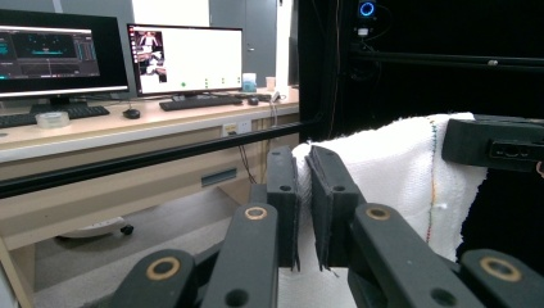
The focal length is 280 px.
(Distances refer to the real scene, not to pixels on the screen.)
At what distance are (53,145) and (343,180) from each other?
119.8cm

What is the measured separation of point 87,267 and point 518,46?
198.8cm

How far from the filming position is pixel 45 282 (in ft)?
4.26

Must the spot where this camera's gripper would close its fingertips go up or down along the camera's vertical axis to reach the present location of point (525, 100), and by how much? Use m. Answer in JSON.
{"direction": "up", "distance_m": 0.179}

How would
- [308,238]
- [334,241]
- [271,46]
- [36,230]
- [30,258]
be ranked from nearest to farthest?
[334,241]
[308,238]
[36,230]
[30,258]
[271,46]

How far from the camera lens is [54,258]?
1442 mm

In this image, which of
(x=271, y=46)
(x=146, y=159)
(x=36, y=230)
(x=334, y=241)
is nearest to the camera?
(x=334, y=241)

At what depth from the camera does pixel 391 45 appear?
1184 millimetres

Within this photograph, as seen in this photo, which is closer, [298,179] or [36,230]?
[298,179]

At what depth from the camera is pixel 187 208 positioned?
1.89 meters

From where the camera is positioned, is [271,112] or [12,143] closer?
[12,143]

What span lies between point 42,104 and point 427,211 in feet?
5.70

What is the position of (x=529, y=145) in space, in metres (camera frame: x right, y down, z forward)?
(0.127, -0.004, 0.136)

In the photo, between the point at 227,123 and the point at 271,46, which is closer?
the point at 227,123

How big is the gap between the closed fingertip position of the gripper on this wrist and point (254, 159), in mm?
1510

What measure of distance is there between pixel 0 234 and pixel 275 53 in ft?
14.02

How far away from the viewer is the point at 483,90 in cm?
97.7

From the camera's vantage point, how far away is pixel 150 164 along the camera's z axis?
36.26 inches

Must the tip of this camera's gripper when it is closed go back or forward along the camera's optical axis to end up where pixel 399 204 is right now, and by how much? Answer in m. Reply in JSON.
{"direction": "forward", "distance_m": 0.039}

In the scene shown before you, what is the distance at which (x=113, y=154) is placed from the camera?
3.673 feet

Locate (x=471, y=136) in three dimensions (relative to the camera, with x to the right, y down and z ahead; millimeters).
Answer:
(105, -9, 146)

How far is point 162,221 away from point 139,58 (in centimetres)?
97.5

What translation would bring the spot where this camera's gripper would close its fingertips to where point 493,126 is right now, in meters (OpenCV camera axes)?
(0.103, -0.022, 0.027)

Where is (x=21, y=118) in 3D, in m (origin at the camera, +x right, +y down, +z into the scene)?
(-1.027, -0.145, 1.129)

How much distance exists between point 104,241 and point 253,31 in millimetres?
3699

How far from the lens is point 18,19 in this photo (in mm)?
1137

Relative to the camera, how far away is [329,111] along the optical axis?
134.8 centimetres
